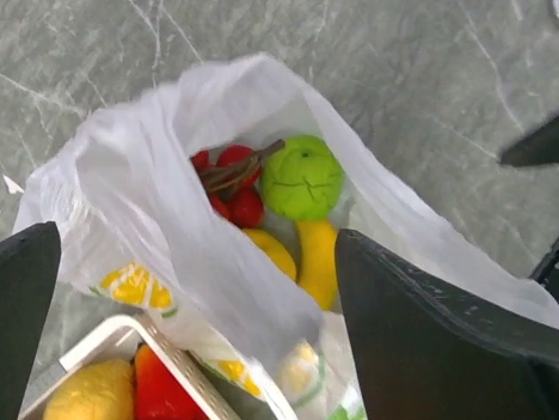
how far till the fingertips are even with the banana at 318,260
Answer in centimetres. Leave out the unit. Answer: 13.9
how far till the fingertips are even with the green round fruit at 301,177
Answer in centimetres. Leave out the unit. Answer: 17.3
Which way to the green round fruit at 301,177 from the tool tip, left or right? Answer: right
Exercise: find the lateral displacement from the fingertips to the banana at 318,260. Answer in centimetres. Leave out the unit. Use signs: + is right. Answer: 8.9
